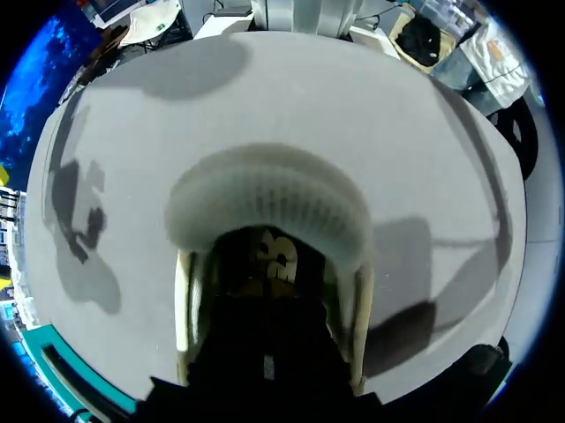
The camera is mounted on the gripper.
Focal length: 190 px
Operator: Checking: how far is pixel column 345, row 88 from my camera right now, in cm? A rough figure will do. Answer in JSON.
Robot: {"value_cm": 16}
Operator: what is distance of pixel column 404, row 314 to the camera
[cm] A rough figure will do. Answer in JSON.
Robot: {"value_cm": 14}
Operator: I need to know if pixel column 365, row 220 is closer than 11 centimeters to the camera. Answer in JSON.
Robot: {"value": false}
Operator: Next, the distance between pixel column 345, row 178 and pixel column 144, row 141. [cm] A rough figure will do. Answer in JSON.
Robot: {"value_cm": 21}
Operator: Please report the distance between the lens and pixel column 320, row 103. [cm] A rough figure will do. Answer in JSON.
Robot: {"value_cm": 16}
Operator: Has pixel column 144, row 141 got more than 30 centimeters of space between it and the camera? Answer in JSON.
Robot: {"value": false}
